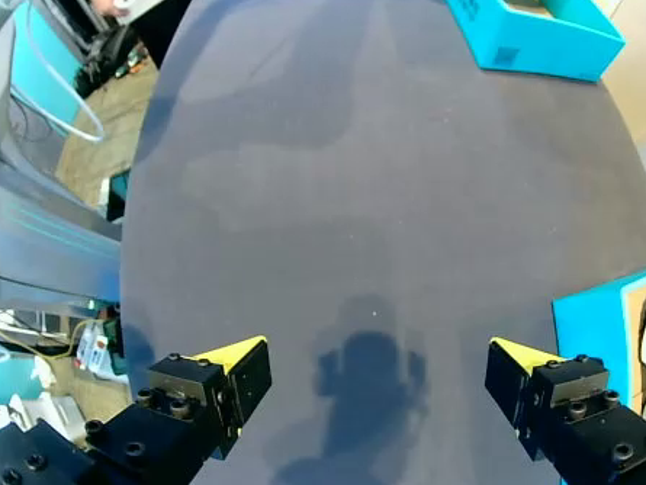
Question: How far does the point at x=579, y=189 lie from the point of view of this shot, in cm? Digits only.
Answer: 34.9

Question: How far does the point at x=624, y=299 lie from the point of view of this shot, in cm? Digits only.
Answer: 18.4

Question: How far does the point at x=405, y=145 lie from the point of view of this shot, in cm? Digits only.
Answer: 40.5

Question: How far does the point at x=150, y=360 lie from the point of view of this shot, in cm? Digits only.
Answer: 38.7

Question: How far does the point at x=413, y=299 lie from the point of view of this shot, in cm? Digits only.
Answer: 35.6

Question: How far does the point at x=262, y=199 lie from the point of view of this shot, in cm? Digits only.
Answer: 41.7

